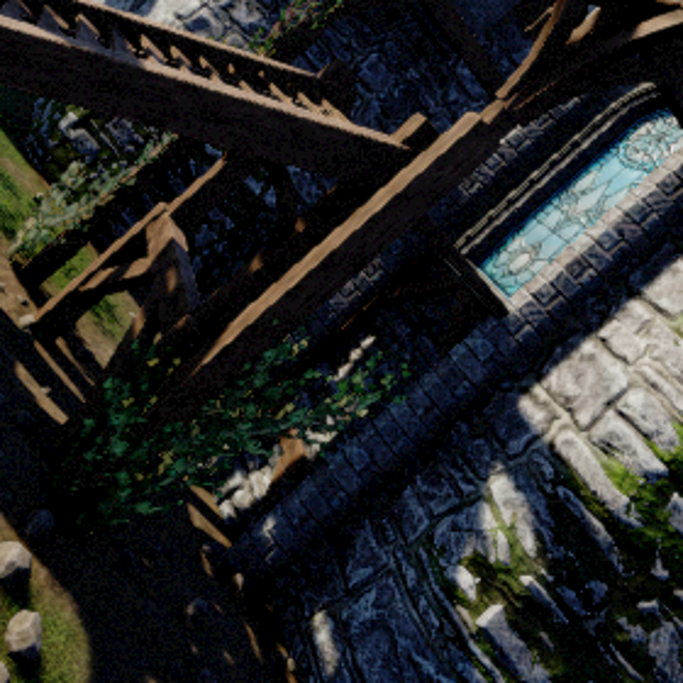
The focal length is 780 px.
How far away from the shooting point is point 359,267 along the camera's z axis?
22.4ft

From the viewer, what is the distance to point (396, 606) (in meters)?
8.97

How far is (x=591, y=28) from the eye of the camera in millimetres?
6296

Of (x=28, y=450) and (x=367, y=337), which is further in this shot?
(x=367, y=337)

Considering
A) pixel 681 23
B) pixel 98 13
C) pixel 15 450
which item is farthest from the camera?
pixel 98 13

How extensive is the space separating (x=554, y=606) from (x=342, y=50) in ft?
36.0

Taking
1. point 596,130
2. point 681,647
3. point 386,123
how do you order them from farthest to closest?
1. point 386,123
2. point 596,130
3. point 681,647

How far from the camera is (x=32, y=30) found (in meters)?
6.24

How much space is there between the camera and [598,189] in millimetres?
10778

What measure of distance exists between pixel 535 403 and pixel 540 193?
11.7 feet

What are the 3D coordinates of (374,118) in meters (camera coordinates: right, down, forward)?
(0.73, -4.96, 16.58)

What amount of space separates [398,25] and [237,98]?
9471 mm

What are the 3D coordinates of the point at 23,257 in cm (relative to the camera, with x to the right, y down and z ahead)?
(-517, -144, 1265)

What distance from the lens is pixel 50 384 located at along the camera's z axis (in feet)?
33.6

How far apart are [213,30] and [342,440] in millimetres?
9329

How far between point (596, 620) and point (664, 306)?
3.27m

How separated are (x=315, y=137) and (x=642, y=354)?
4.28 m

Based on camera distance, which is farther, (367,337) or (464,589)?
(367,337)

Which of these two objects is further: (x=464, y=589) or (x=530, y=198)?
(x=530, y=198)

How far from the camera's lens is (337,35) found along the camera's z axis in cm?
1493

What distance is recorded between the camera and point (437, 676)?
854 cm

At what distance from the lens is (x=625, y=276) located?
9.41 m

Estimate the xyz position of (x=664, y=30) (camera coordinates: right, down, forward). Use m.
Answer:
(2.56, -2.45, 5.78)
